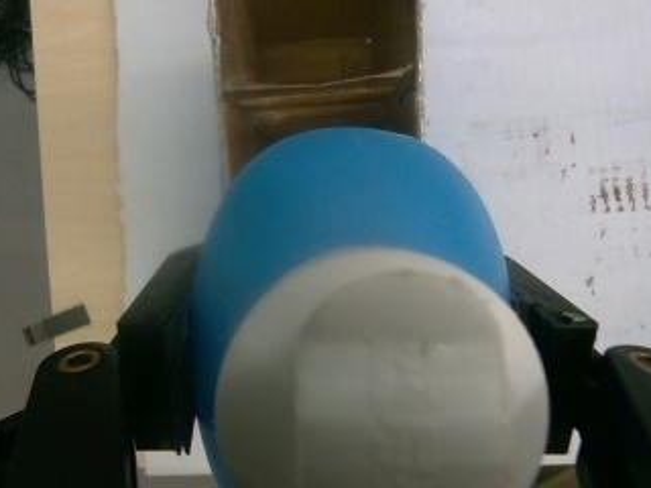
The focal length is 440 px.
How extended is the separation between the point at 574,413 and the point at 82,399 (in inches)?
3.21

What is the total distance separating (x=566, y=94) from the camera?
0.40 metres

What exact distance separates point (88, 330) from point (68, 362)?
1.302 ft

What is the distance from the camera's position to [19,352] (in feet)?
3.46

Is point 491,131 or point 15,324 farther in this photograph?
point 15,324

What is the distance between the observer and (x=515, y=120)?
398mm

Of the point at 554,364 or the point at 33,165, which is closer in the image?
the point at 554,364

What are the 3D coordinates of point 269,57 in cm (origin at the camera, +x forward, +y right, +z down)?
(38.4, -5.0, -16.3)

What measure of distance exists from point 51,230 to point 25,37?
0.93 m

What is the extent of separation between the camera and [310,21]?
35.4cm

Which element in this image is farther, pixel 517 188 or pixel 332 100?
pixel 517 188

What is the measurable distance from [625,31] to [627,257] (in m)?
0.20

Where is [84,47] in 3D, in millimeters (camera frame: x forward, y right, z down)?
(400, -229, -186)

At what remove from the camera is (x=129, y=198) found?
39.6cm

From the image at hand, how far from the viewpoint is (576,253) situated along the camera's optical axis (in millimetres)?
404

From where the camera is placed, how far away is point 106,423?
0.06m

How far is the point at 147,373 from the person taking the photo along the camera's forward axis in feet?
0.24

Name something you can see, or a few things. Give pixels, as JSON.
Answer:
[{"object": "white cap", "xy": [379, 371]}]
